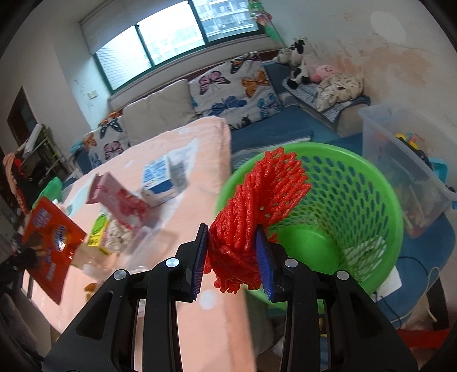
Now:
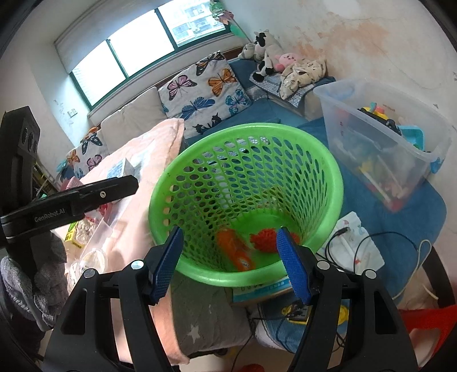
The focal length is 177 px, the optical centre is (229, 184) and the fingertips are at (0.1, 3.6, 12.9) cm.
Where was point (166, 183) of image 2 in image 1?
[230, 195]
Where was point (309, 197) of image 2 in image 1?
[360, 223]
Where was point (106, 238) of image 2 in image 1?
[144, 250]
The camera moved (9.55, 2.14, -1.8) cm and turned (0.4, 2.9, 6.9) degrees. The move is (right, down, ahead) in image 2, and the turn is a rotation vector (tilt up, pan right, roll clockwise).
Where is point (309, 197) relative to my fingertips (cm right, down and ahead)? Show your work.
In image 1: (360, 223)
Lens distortion: too large to triangulate
Depth by eye ≈ 28.8 cm
Right of the camera ≈ 14.1 cm
Down from the camera ≈ 2.3 cm
From the fingertips = (right, down, depth) - fingertips = (14.1, 2.3, 28.8) - (0.1, 3.6, 12.9) = (14.0, -1.3, 15.9) cm
If I closed now, would that point be between the fingertips? no
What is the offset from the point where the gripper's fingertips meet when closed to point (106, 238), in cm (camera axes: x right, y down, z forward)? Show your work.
In image 1: (144, 250)
Lens distortion: too large to triangulate
Depth by eye ≈ 25.7 cm
Right of the camera ≈ -22.8 cm
Down from the camera ≈ 10.0 cm
From the fingertips = (right, down, depth) - fingertips = (-22.8, 10.0, 25.7) - (0.1, 3.6, 12.9) = (-22.9, 6.4, 12.8) cm
If I closed now, would that point be between the fingertips? no
